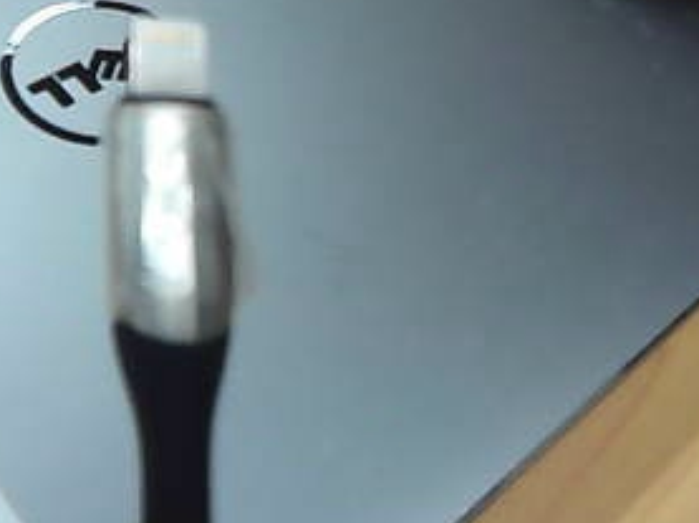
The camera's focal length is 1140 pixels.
Find the distance between pixel 397,223 and the camera.
a) 22.8 centimeters
b) 11.1 centimeters
a)

Which is nearer to us in this shot, pixel 677,375 or pixel 18,392?
a) pixel 18,392
b) pixel 677,375
a)

Depth to the Dell logo at 69,64, please.
a) 40.2 centimeters
b) 23.3 centimeters
c) 13.5 centimeters
b)

camera to pixel 145,294 distance pls
a) 4.5 centimeters
b) 8.8 centimeters
c) 2.3 centimeters
b)

